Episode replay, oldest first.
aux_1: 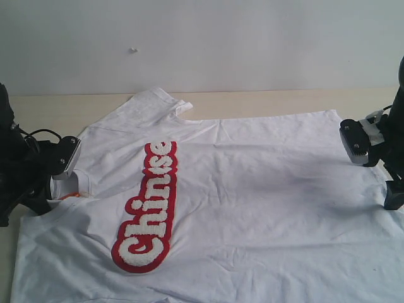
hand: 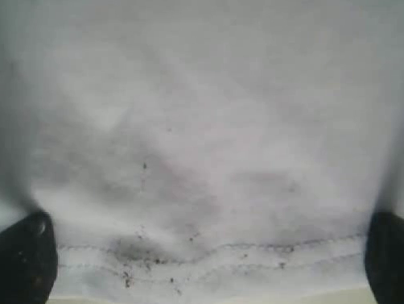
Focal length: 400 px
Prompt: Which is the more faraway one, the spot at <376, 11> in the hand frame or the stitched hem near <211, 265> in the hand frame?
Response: stitched hem near <211, 265> in the hand frame

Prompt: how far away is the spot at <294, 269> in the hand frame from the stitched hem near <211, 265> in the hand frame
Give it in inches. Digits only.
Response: 1.0

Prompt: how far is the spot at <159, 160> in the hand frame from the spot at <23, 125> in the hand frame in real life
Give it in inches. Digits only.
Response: 1.5

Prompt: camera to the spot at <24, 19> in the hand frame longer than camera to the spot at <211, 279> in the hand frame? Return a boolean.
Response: False

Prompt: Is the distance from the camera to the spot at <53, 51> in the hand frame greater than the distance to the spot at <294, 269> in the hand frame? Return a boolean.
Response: False

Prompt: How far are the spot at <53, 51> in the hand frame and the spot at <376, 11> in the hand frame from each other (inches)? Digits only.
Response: 3.2

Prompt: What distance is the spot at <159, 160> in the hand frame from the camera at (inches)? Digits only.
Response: 4.4

